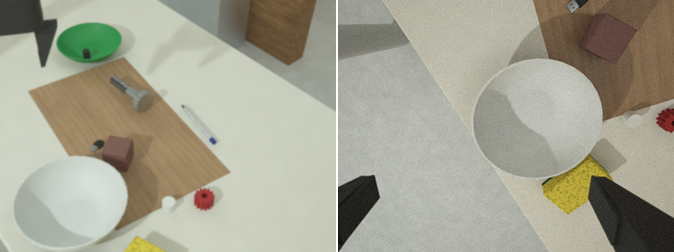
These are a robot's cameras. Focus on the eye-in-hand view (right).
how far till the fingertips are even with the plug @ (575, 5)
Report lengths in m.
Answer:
0.261 meters from the fingertips.
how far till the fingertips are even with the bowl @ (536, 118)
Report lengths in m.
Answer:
0.270 meters from the fingertips.
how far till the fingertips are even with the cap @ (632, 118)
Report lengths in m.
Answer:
0.256 meters from the fingertips.
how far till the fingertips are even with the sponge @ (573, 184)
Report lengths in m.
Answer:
0.248 meters from the fingertips.
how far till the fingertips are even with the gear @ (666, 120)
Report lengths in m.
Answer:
0.253 meters from the fingertips.
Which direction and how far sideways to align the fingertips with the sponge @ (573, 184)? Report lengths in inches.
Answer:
For the sponge @ (573, 184): 4.8 inches right.
